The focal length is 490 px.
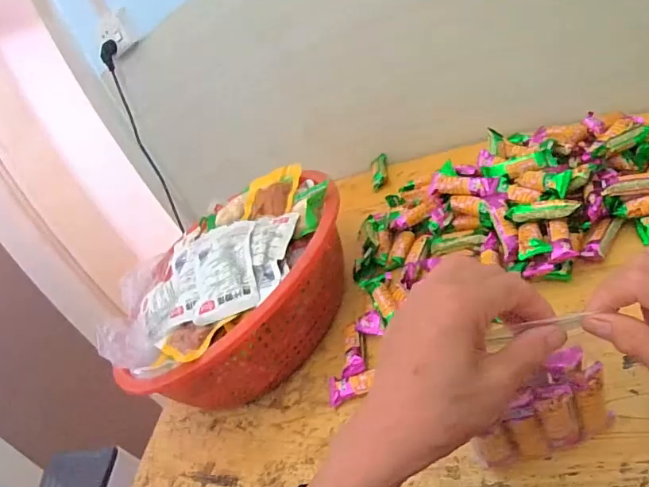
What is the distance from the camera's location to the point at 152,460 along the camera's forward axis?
0.619 meters

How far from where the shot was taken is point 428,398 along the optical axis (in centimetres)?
22.0

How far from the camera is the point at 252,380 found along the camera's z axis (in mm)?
522

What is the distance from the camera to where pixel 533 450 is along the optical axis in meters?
0.312

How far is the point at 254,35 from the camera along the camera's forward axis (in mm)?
822

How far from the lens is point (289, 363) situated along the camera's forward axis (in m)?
0.551

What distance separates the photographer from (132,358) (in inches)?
21.22

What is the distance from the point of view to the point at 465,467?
1.164ft

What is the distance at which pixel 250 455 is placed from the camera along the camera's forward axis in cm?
51.6

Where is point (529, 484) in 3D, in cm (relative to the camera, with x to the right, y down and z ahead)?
(14.7, 18.2, 31.2)
